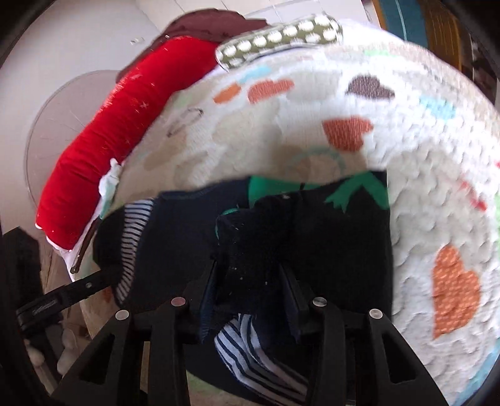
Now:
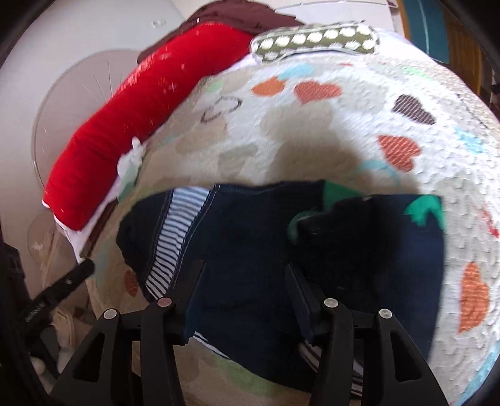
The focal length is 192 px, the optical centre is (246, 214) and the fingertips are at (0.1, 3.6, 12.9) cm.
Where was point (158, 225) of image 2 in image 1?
[119, 239]
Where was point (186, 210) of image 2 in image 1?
[137, 222]
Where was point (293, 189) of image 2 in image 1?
[224, 188]
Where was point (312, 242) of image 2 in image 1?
[234, 239]
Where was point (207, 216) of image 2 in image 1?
[152, 225]
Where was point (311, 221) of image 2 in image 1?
[228, 218]
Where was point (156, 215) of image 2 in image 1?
[116, 230]
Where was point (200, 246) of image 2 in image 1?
[146, 252]
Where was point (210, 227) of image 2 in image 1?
[155, 235]
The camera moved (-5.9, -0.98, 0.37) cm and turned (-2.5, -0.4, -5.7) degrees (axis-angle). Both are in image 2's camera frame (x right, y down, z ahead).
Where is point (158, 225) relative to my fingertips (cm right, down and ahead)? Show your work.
Same point in image 1: (119, 239)
Lens distortion: too large to triangulate
Depth ≈ 19.2 cm
Right of the camera ≈ -9.5 cm
Down from the camera ≈ 1.2 cm
From the fingertips = (right, down, depth) - fingertips = (-9.5, 1.2, 19.2) - (0.1, 3.6, 12.9) = (-9.6, -2.4, 6.3) cm
Between the fingers? no
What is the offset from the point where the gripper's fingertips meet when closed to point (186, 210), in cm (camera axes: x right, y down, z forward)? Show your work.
Same point in image 1: (137, 222)
Lens distortion: too large to triangulate
Depth ≈ 18.8 cm
Right of the camera ≈ -6.1 cm
Down from the camera ≈ -0.4 cm
From the fingertips = (right, down, depth) - fingertips = (-6.1, -0.4, 18.8) - (0.1, 3.6, 12.9) = (-6.2, -4.0, 5.9) cm
Between the fingers? no
